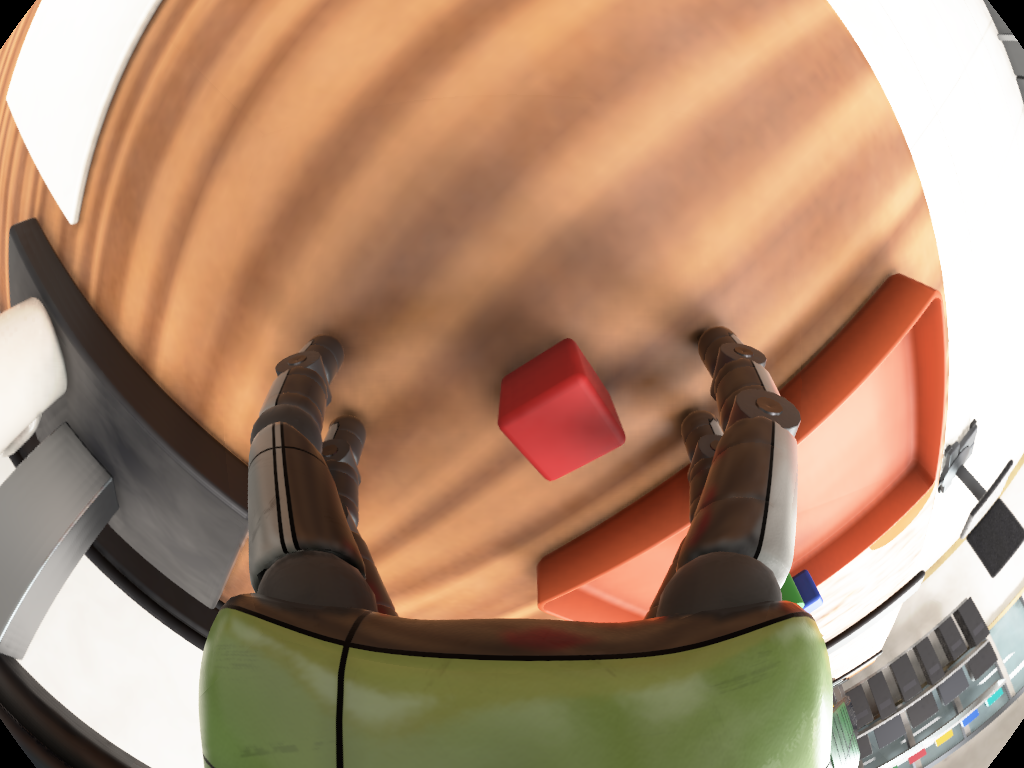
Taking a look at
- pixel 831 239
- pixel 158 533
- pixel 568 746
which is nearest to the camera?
pixel 568 746

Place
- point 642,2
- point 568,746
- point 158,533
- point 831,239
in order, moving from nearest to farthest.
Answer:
point 568,746 → point 642,2 → point 831,239 → point 158,533

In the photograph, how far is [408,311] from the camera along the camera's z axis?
0.420ft

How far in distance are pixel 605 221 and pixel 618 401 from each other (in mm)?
70

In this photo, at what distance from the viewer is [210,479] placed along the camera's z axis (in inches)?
5.67

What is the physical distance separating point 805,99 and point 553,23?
10.0 cm

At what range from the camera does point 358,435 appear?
139 millimetres

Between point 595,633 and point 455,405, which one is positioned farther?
point 455,405

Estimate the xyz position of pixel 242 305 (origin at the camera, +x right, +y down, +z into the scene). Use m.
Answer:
(-0.115, -0.033, 0.126)

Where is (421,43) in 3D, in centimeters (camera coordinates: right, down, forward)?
(-2.9, -11.1, 8.1)

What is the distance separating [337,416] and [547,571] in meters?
0.133

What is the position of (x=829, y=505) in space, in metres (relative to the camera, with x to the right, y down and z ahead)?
(0.222, 0.085, 0.180)

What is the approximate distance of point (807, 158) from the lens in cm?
9.1

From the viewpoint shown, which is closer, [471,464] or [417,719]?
[417,719]

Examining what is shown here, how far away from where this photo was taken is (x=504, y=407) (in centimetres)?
11.7

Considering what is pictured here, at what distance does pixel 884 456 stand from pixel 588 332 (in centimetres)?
24.6

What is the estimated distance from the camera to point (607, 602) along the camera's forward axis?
0.703 feet

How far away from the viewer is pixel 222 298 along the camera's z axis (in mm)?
124

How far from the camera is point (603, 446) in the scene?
11.5 centimetres

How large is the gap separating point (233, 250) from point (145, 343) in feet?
0.329

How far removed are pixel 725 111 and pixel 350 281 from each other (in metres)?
0.148

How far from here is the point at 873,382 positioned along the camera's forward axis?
0.133 meters

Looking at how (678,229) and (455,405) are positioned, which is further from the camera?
(455,405)
